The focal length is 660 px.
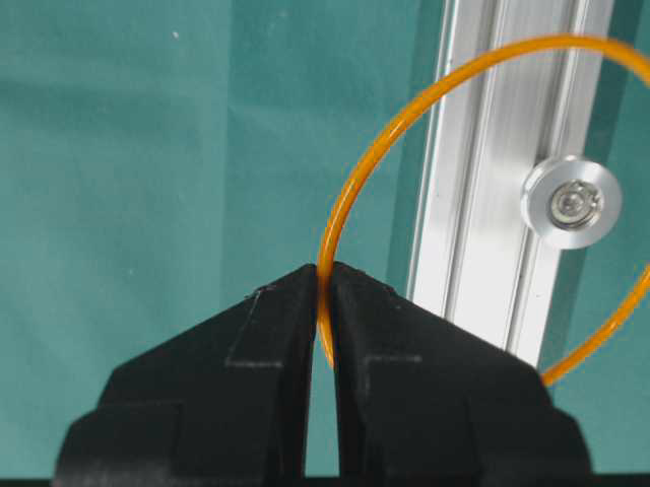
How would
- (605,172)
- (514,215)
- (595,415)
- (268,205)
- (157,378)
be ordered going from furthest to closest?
(595,415), (268,205), (514,215), (605,172), (157,378)

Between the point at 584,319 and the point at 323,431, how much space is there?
0.149 m

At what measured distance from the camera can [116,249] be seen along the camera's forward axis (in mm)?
317

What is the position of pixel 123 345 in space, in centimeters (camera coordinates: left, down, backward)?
(10.1, 4.7, -33.9)

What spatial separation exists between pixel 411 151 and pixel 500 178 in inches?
1.75

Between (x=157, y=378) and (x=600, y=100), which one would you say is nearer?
(x=157, y=378)

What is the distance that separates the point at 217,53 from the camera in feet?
0.923

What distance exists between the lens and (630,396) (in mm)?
343

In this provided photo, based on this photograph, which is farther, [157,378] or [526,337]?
[526,337]

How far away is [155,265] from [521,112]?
0.595 feet

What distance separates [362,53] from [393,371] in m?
0.222

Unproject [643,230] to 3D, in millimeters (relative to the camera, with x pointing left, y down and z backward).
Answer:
(-151, -11, -307)

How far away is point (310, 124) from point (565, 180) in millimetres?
113

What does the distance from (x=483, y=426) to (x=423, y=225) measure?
212 mm

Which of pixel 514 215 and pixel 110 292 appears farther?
pixel 110 292

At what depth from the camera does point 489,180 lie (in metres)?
0.267

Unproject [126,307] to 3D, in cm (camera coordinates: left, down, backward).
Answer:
(9.7, 2.7, -33.0)

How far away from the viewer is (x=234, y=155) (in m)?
0.298

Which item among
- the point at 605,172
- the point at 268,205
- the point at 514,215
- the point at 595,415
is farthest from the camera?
the point at 595,415

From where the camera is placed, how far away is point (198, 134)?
0.967 ft

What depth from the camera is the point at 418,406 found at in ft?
0.248

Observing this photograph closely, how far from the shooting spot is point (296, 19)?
0.905 feet

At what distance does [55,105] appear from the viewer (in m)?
0.291
